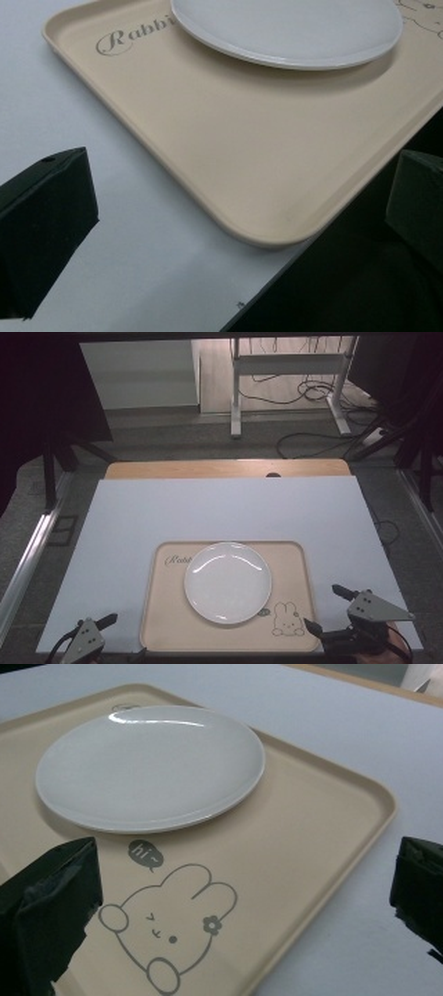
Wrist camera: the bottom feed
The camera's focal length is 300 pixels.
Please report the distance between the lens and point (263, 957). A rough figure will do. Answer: Roughly 0.16 m from the viewpoint.
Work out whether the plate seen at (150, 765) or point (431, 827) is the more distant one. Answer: It's the plate seen at (150, 765).
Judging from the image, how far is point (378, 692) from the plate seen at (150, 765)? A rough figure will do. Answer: Somewhere around 0.36 m.
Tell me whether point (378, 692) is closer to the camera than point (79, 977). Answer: No.
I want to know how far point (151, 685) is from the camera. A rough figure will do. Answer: About 0.41 m from the camera.
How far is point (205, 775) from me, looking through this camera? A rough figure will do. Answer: 0.28 m, roughly.
